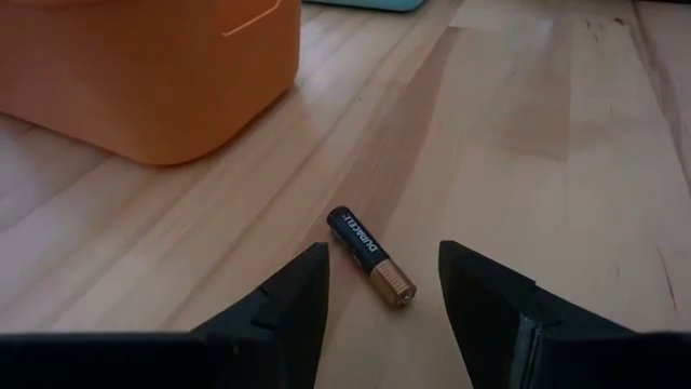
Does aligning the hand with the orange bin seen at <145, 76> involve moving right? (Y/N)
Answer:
N.
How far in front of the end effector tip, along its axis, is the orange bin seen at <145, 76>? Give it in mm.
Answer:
37 mm.
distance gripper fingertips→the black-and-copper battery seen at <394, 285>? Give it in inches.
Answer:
0.4 in.
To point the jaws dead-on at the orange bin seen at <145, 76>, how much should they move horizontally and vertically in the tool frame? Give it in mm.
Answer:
84 mm left / 54 mm up.
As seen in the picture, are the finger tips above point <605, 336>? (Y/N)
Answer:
Y.
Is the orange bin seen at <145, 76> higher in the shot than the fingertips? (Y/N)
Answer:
Y.
